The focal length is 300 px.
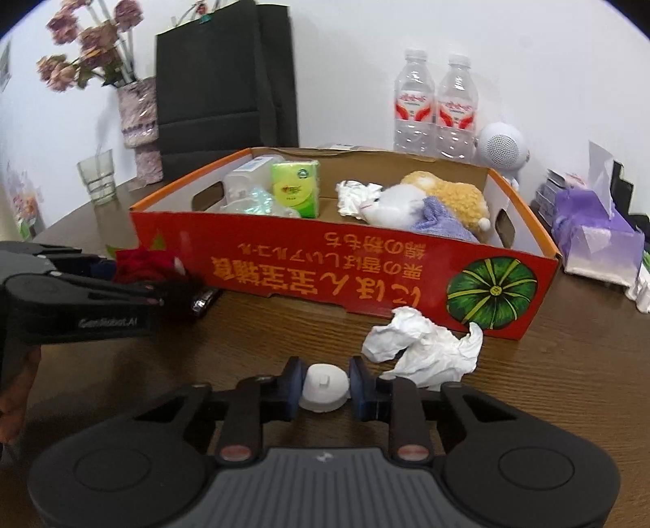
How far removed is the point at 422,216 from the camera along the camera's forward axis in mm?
253

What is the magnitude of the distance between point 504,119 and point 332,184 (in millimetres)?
302

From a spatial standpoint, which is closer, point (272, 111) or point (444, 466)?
point (444, 466)

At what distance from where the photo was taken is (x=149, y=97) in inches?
16.94

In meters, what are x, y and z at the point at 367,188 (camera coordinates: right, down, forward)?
(0.045, -0.113, 0.314)

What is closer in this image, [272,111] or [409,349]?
[409,349]

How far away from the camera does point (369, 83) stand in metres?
0.401

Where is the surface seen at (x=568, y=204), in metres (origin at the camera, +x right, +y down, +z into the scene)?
(0.296, -0.107, 0.267)

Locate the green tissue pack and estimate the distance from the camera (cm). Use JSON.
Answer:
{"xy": [295, 188], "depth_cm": 31.4}

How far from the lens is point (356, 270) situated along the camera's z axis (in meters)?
0.185

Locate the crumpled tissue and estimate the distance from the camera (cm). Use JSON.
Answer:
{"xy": [423, 345], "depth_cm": 15.0}

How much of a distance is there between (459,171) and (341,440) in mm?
323

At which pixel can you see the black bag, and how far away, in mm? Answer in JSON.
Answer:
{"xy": [228, 81], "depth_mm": 361}

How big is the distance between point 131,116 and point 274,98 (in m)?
0.320

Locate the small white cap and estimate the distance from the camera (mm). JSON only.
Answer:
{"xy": [325, 388], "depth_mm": 149}

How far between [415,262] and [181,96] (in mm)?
501

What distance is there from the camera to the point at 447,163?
318 millimetres

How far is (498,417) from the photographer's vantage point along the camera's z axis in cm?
7.0

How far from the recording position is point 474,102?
32.7cm

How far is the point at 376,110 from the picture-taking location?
42.7 cm

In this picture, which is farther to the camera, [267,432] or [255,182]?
[255,182]
